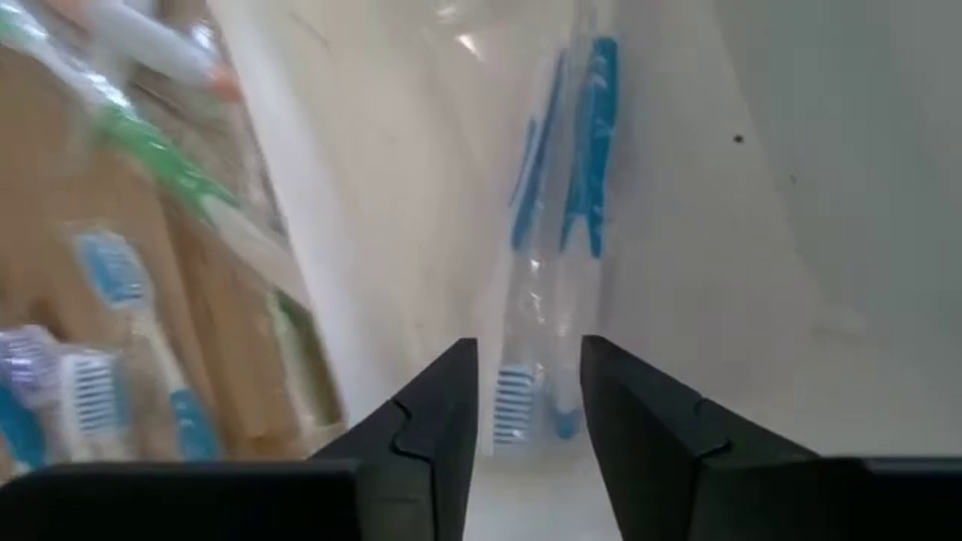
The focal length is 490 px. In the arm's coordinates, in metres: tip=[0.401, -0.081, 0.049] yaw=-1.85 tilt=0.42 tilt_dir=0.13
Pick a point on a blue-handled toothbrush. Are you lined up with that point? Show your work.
Blue-handled toothbrush: pixel (564, 286)
Spot straight below the gripper: (549, 333)
Offset right in the image: about 0.004 m
Offset up in the image: about 0.015 m
Image right, in the arm's axes = (cos(yaw), sin(yaw)) = (cos(-1.85), sin(-1.85)) = (-0.276, -0.961)
Image up, in the arm's axes = (-sin(yaw), cos(yaw)) = (0.961, -0.276)
Move = offset right * image right + offset up * image up = 0.004 * (-0.276, -0.961) + 0.015 * (0.961, -0.276) = (0.013, -0.008) m
New position = tip + move = (0.401, -0.081) + (0.013, -0.008) = (0.414, -0.089) m
Distance to move = sqrt(0.013^2 + (-0.008)^2) = 0.015 m
Lined up (within 0.02 m)? 0.015 < 0.02, so yes
